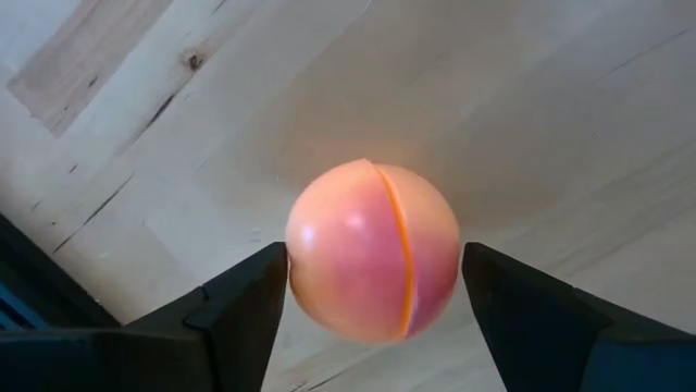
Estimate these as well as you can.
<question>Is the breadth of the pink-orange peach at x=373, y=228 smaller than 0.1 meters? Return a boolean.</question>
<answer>True</answer>
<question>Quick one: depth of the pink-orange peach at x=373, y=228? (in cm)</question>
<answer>About 9.4 centimeters</answer>
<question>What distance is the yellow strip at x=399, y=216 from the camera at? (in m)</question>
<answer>About 0.094 meters</answer>
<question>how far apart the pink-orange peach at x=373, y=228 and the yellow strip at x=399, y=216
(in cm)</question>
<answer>About 0.8 centimeters</answer>
